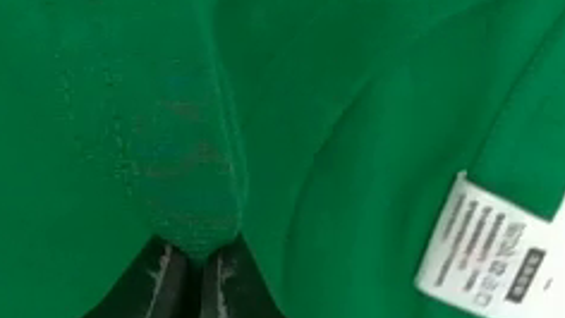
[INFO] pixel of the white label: (482, 245)
